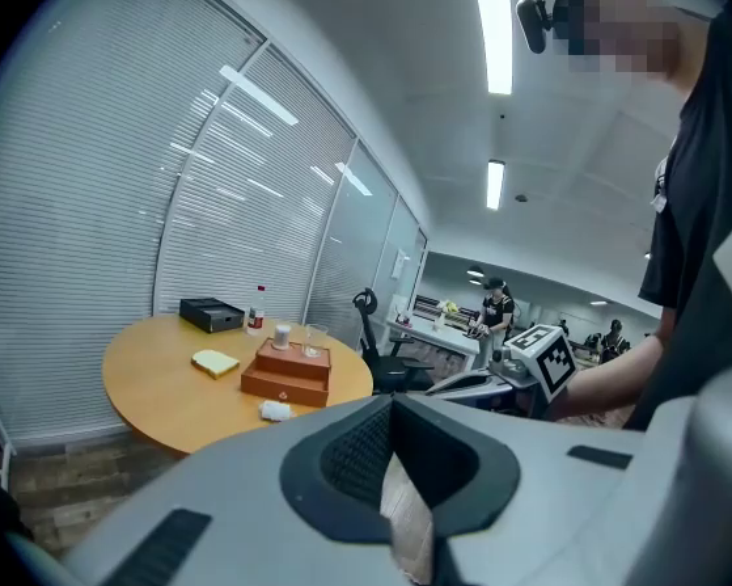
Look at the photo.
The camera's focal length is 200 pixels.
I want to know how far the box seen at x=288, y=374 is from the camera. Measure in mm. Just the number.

605

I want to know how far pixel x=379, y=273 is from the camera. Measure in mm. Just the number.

2662

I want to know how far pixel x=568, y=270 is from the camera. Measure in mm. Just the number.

2751

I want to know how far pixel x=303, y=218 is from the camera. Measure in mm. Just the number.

1449

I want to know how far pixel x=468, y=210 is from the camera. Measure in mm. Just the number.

3726

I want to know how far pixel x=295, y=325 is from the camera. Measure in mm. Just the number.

1182

